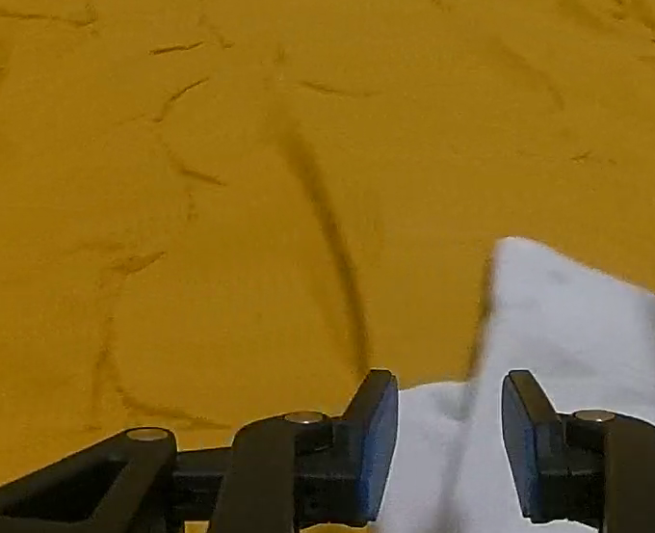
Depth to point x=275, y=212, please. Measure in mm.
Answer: 301 mm
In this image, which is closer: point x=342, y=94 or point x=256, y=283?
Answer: point x=256, y=283
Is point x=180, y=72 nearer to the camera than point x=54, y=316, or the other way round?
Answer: point x=54, y=316
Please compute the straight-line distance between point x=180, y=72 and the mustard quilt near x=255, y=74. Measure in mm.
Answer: 39 mm
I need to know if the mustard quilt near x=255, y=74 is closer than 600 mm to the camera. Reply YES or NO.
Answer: YES
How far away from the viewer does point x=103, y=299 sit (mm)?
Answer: 256 mm
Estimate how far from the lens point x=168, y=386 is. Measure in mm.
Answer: 240 mm
